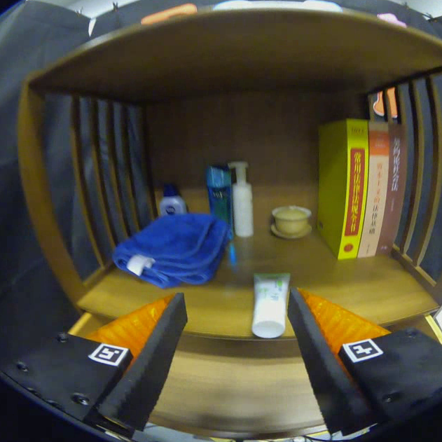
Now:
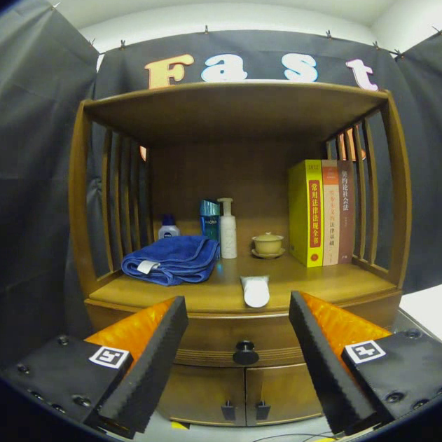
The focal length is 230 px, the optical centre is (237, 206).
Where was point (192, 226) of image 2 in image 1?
[201, 196]
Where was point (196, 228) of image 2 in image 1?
[204, 200]
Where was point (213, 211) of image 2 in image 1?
[223, 180]
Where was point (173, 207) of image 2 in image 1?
[176, 174]
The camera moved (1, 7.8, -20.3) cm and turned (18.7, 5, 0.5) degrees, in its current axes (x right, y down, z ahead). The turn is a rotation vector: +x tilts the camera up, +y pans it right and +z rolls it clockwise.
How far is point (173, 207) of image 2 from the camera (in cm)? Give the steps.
Same point in image 1: (176, 174)
Lens distortion: too large to triangulate
Estimated depth ≈ 72.3 cm
